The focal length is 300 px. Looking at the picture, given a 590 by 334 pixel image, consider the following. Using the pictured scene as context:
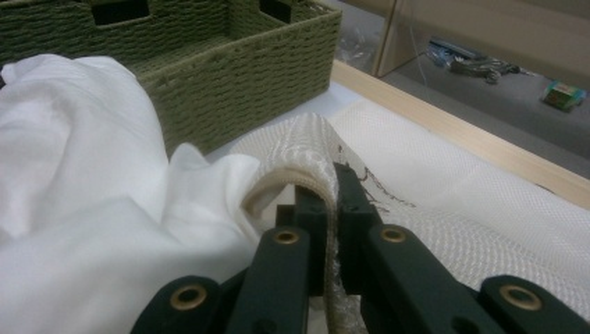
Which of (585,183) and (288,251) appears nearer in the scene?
(288,251)

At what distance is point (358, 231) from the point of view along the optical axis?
0.079 meters

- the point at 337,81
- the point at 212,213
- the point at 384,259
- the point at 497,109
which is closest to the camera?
the point at 384,259

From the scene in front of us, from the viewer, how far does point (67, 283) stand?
8.5 centimetres

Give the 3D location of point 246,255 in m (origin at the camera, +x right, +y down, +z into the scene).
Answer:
(-0.017, 0.032, 0.109)

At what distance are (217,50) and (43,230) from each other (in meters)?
0.241

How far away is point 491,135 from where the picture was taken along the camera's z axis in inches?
17.86

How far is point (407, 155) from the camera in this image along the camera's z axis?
0.376 metres

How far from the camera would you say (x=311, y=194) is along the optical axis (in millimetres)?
91

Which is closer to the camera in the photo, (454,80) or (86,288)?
(86,288)

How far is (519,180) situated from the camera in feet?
1.166

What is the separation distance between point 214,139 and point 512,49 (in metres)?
1.707

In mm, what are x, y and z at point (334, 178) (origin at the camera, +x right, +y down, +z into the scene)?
(12, 4, 92)

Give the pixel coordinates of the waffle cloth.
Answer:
(445,209)

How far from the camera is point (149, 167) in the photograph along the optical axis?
6.05 inches

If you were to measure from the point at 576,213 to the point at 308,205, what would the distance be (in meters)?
0.390

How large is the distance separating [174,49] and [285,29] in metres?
0.271

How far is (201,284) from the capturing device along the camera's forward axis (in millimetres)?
60
